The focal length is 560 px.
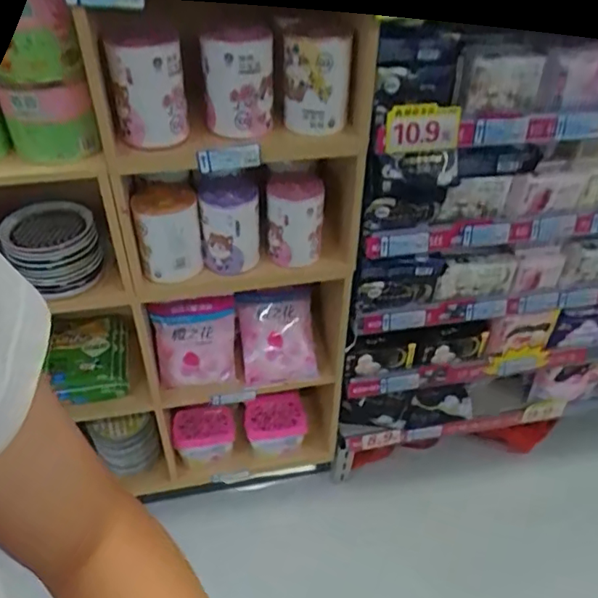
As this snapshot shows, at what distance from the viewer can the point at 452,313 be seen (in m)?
1.268

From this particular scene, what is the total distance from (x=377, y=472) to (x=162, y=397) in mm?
800

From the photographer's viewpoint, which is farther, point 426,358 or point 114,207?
point 426,358

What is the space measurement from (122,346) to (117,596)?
1007mm

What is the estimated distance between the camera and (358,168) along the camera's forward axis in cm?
100.1

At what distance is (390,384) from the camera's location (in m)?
1.400

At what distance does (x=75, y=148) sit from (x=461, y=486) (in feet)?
4.337

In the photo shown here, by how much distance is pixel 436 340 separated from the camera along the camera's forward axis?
1.321 metres

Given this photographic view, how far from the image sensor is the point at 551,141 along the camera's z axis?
106.0 centimetres

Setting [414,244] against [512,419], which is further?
[512,419]

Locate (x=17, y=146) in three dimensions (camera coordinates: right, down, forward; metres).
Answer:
(-0.426, -0.230, 0.853)

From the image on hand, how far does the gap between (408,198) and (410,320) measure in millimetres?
297

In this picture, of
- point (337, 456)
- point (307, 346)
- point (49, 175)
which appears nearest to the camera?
point (49, 175)

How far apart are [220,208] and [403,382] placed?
2.294 feet

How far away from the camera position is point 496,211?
3.943 ft

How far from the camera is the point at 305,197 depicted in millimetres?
1020

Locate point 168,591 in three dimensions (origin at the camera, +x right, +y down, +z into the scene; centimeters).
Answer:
(-7.8, 17.5, 33.6)

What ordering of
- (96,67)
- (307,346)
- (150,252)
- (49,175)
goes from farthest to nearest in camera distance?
(307,346)
(150,252)
(49,175)
(96,67)

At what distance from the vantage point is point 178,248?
1.009 m

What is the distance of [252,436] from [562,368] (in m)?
0.835

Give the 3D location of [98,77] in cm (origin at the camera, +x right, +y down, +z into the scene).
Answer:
(-28.0, -30.9, 78.4)

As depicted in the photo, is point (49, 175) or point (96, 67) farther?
point (49, 175)

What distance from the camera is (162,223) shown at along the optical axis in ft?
3.227
